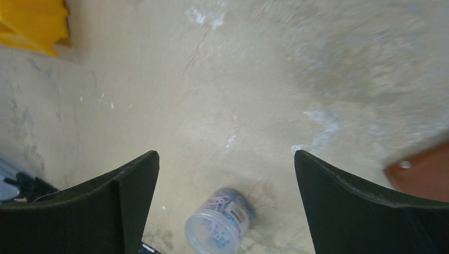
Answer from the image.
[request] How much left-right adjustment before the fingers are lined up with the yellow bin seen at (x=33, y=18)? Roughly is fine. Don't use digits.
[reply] left: twenty-three centimetres
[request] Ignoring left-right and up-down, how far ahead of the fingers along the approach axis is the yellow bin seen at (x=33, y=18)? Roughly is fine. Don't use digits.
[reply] nineteen centimetres
